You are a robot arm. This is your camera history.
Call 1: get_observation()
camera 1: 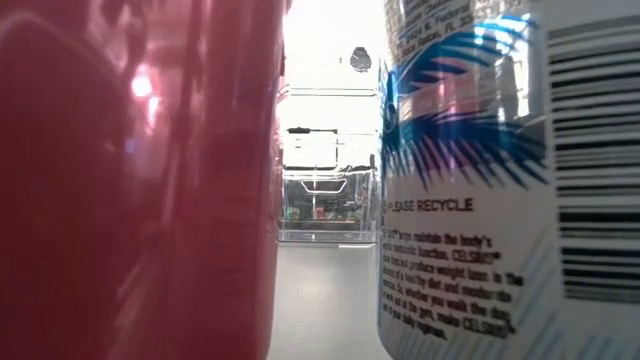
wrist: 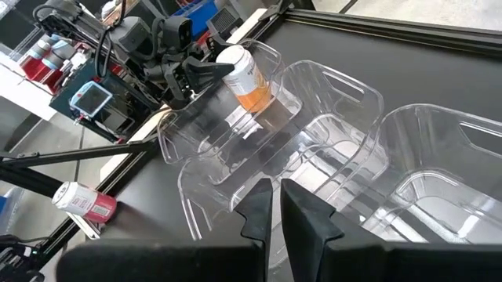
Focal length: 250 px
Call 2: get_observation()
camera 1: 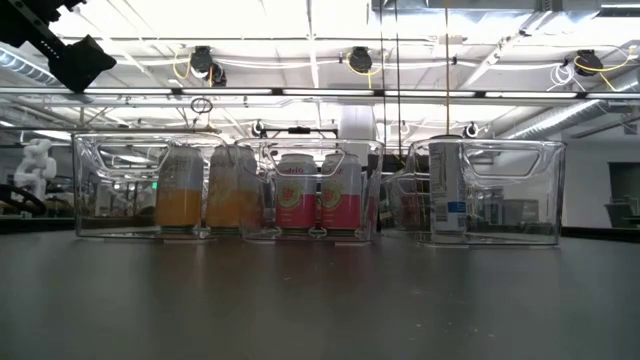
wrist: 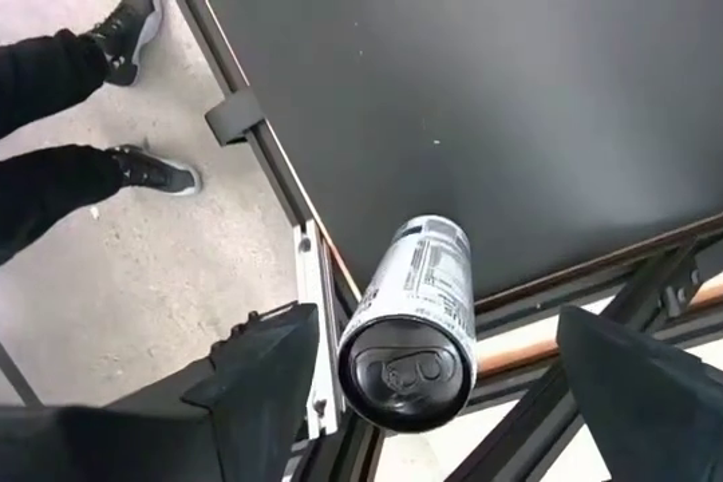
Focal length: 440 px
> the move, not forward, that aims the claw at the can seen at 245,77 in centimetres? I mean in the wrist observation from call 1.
2.2 centimeters to the left / 0.9 centimeters up
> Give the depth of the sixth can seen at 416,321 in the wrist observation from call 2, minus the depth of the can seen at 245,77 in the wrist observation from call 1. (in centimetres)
-26.7 centimeters
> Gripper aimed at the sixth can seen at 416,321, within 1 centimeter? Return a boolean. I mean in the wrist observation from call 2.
false
